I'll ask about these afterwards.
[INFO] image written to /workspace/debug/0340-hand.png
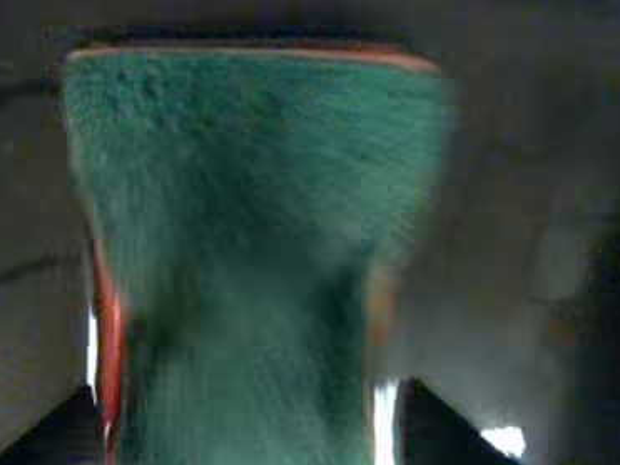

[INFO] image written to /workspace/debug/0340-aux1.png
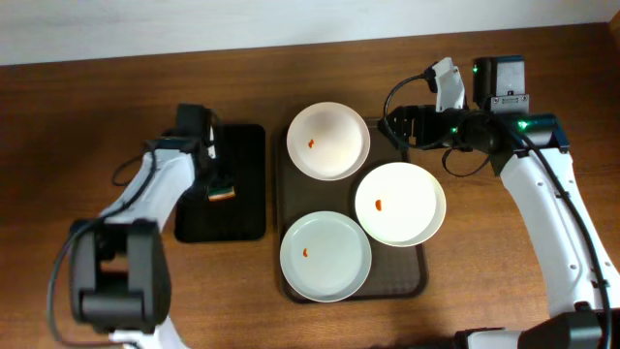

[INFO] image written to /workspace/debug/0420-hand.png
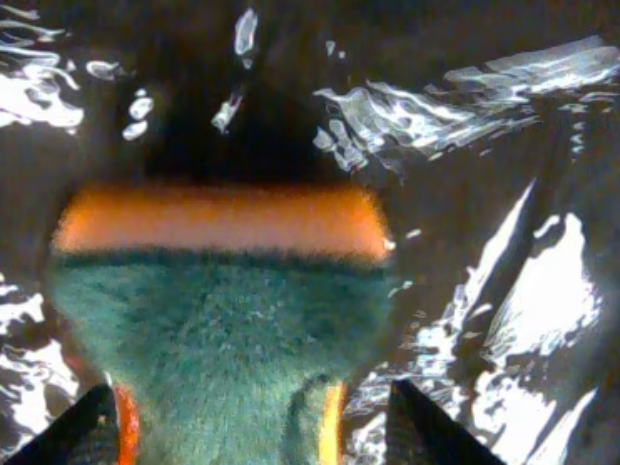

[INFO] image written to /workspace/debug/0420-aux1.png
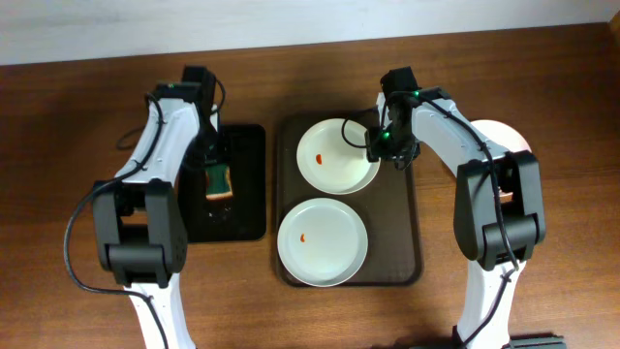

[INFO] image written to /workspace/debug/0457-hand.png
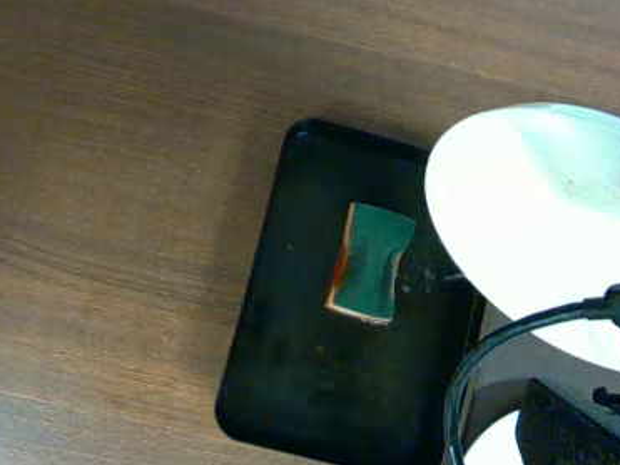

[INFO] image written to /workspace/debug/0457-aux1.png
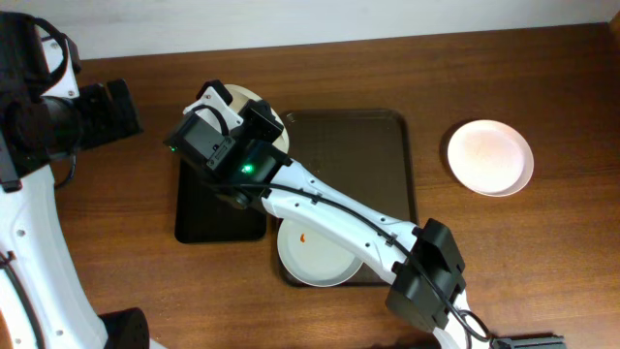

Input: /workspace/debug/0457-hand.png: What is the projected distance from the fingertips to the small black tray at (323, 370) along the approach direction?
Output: 11.6 in
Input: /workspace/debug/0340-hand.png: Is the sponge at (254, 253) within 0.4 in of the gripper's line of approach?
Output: no
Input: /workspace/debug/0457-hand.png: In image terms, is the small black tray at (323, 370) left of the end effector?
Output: no
